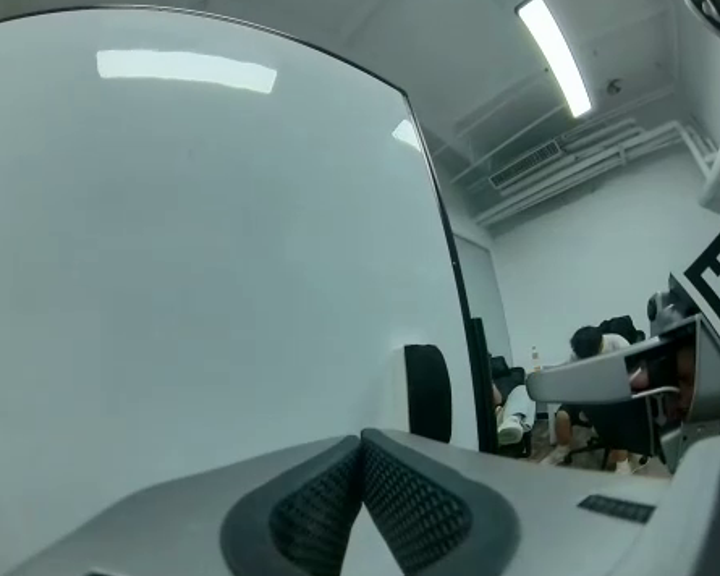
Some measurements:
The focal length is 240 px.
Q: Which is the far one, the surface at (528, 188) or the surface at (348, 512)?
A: surface at (528, 188)
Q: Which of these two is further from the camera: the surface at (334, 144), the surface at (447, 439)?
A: surface at (334, 144)
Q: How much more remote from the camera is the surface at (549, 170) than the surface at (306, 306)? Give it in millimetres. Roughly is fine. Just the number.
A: 2274
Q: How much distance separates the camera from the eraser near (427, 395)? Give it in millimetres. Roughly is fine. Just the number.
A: 223
